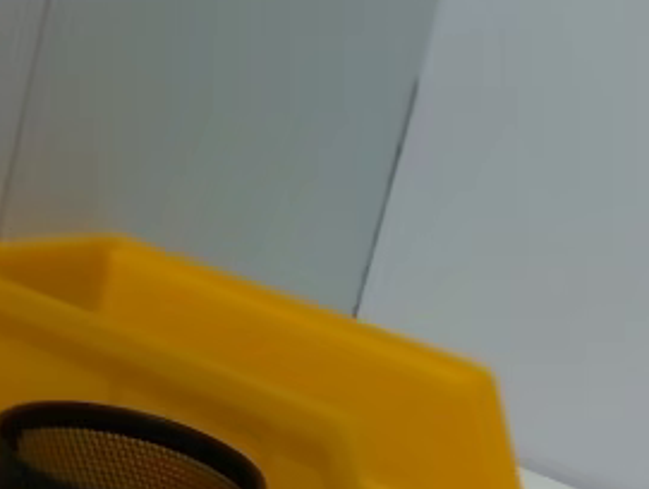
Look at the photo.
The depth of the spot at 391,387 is 0.593 m.
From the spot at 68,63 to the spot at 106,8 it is 0.030 m.
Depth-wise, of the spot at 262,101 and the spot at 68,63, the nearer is the spot at 68,63.
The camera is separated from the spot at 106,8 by 0.597 m.
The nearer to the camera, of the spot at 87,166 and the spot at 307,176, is the spot at 87,166.
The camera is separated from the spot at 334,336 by 0.604 m.
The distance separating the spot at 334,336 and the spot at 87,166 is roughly 0.128 m.
